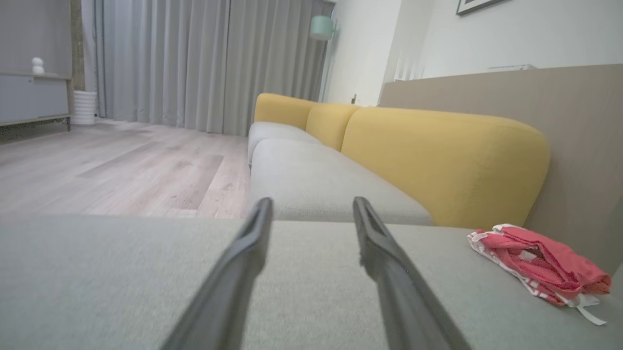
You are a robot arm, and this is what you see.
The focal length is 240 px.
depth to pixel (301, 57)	3352 mm
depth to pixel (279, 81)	3381 mm
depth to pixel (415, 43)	1806 mm
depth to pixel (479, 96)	1047 mm
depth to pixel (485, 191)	704 mm
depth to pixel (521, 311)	306 mm
